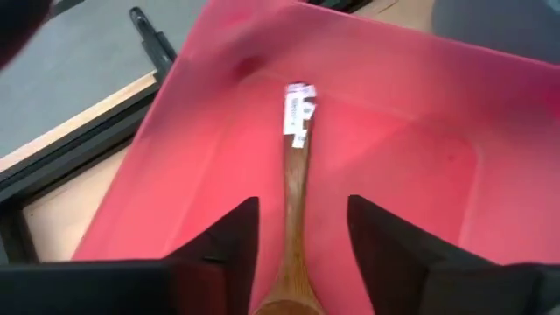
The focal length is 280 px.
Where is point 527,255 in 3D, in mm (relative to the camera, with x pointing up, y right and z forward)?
(-56, 145, 165)

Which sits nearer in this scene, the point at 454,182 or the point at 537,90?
the point at 537,90

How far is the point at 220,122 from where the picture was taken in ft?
0.669

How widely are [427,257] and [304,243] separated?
122 mm

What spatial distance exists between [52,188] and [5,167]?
31mm

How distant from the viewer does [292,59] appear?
0.195 meters

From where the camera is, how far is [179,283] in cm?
3.8

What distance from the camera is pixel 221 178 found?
0.197m

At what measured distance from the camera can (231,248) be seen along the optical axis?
6.6cm

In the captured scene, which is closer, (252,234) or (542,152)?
(252,234)

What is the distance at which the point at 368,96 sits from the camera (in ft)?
0.651

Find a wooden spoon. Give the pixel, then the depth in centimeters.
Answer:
[294, 189], 18.1 centimeters

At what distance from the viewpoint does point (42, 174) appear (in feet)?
0.613

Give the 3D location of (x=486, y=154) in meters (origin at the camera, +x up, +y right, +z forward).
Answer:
(0.004, 0.133, 0.183)

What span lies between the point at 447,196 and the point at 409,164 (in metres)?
0.030

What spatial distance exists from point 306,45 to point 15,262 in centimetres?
23.0

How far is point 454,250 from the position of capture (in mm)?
65
